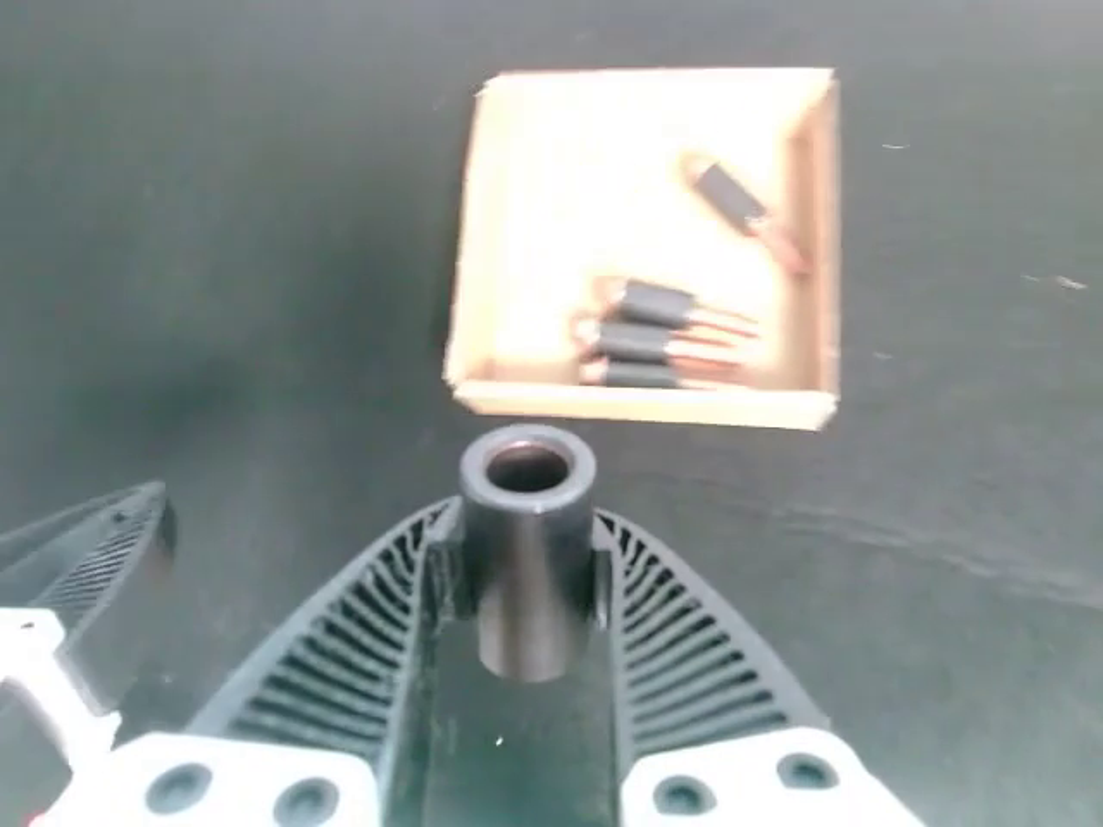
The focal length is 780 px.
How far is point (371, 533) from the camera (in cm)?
36.6
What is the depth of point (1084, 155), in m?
0.35
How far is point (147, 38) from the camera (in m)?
0.47
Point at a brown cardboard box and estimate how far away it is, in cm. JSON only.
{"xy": [576, 193], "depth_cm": 38.8}
